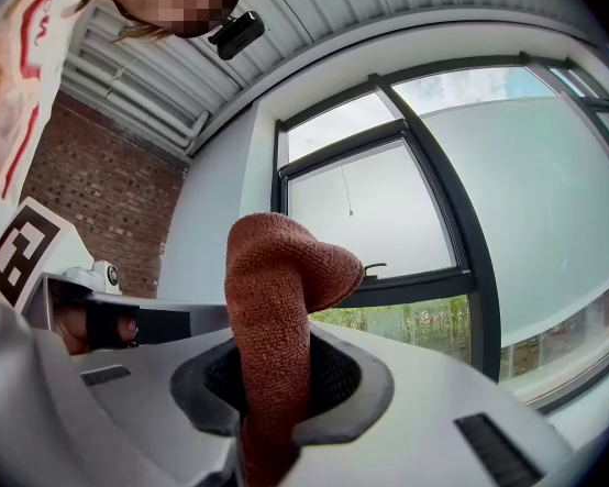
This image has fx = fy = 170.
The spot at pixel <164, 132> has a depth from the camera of 116.6 cm.
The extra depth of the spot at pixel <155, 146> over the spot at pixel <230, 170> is 27.7 cm.
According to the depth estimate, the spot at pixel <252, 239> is 7.3 cm from the camera.
